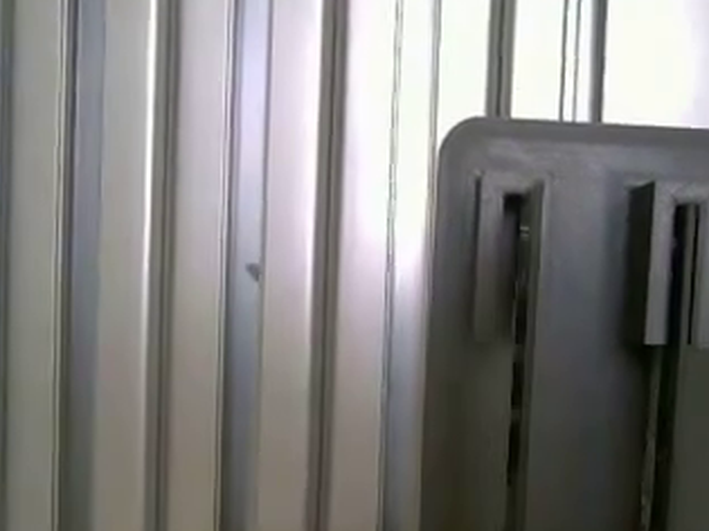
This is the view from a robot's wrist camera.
### What's the distance between the surface at (61, 408) and the ram at (518, 363)? Answer in m. Digits only.
0.113

### Need depth of the ribbed metal table at (172, 334) from the camera. Answer in m. Digits only.
0.222

### How far is the ram at (518, 363) from where the picture was taken? Answer in m. Digits only.
0.201

